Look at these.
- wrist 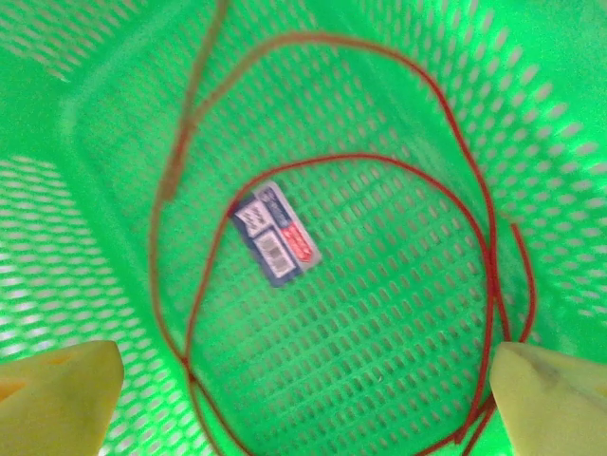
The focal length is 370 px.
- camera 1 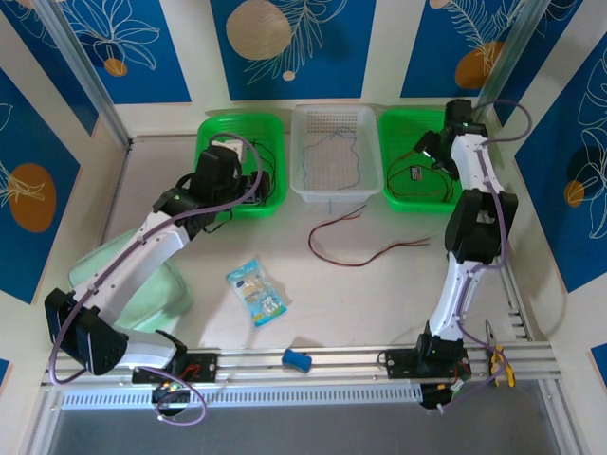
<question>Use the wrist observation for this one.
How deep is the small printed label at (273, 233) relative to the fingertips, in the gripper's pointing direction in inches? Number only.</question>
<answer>4.8</answer>
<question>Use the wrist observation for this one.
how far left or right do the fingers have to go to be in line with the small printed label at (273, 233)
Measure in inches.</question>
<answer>left: 0.7</answer>
